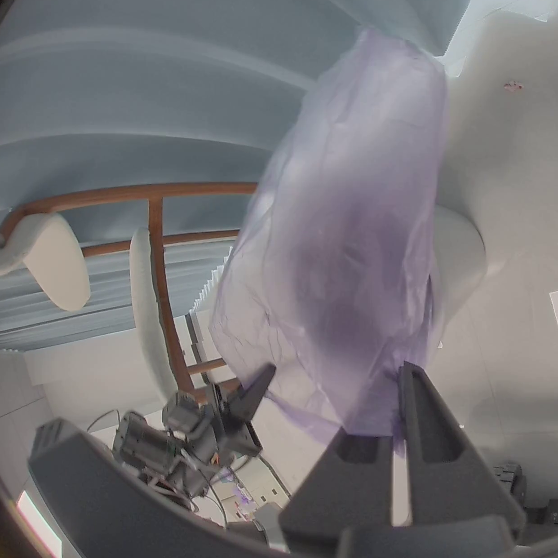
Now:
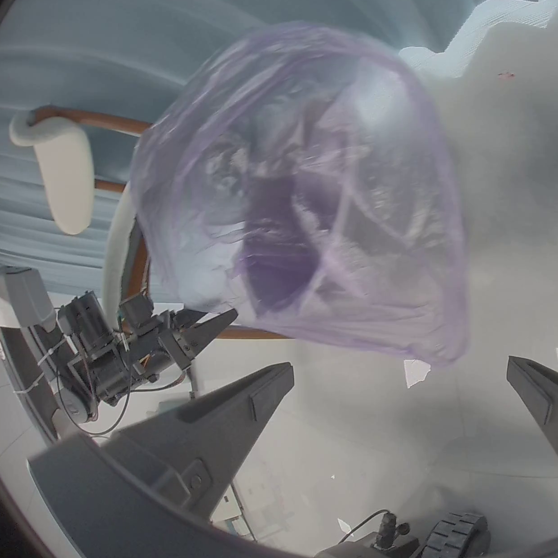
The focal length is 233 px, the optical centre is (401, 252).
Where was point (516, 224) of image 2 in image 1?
[530, 245]
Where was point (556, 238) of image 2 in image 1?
out of view
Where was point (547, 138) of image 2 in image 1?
[557, 162]
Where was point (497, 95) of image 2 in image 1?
[505, 109]
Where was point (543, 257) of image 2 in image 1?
[553, 274]
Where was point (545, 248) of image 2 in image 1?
[555, 266]
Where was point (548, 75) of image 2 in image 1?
[557, 89]
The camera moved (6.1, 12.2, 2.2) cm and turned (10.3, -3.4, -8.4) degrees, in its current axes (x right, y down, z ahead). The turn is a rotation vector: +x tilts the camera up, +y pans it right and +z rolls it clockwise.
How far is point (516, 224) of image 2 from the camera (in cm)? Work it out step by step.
Match in image 1: (530, 245)
Lens distortion: too large to triangulate
Depth by eye ≈ 30.8 cm
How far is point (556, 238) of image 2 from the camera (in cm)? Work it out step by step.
Match in image 1: out of view, so can't triangulate
Depth by eye ≈ 27.2 cm
